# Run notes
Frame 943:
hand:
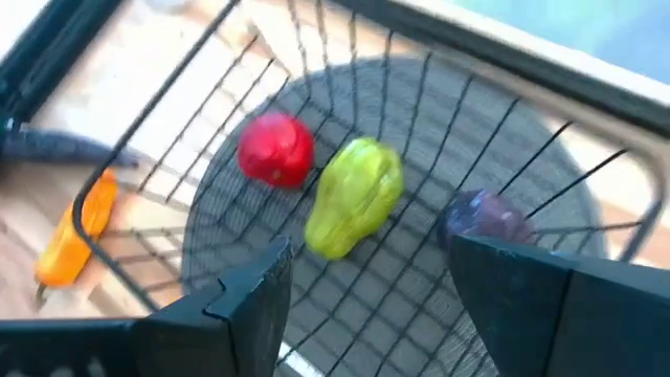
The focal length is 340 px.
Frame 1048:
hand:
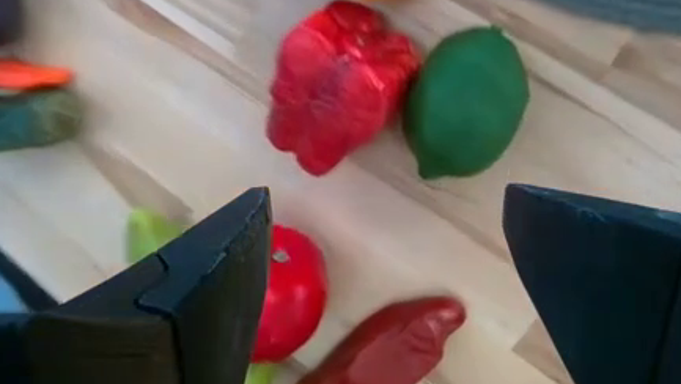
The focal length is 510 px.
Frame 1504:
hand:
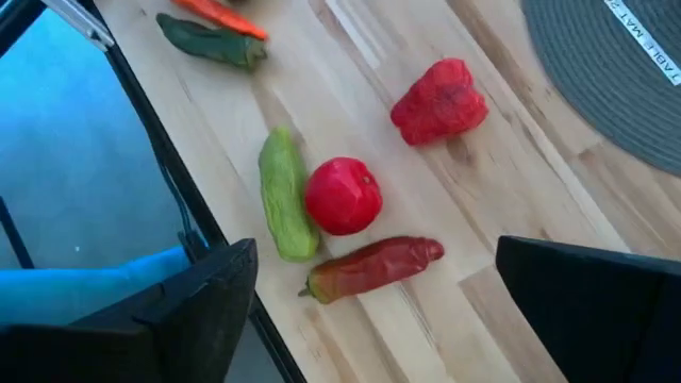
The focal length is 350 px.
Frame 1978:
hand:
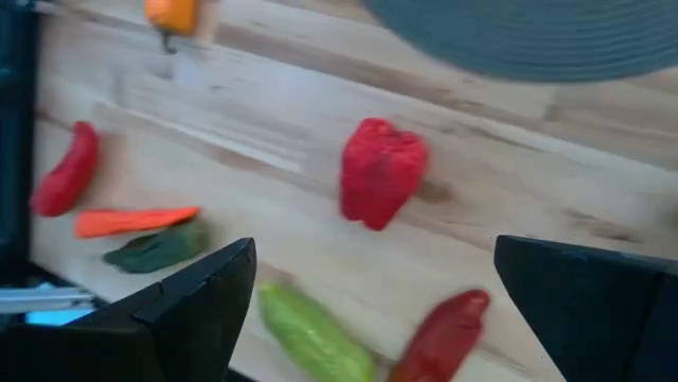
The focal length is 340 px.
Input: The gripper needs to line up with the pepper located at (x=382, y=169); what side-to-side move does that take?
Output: 1.4 cm right
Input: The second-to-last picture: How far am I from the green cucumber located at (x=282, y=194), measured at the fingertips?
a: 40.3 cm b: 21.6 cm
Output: b: 21.6 cm
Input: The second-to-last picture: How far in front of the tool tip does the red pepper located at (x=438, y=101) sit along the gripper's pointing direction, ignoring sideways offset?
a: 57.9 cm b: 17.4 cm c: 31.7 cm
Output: b: 17.4 cm
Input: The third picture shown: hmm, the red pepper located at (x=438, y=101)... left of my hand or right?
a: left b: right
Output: b: right
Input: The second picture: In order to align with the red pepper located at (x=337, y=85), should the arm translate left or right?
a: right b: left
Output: b: left
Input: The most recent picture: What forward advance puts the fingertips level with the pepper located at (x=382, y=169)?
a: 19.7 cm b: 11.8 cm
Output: b: 11.8 cm
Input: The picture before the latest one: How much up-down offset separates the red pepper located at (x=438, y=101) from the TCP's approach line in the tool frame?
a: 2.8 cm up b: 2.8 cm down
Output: a: 2.8 cm up
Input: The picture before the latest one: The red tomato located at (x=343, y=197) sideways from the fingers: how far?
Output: 1.4 cm left
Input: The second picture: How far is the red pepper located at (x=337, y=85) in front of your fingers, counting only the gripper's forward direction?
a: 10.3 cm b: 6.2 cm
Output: a: 10.3 cm
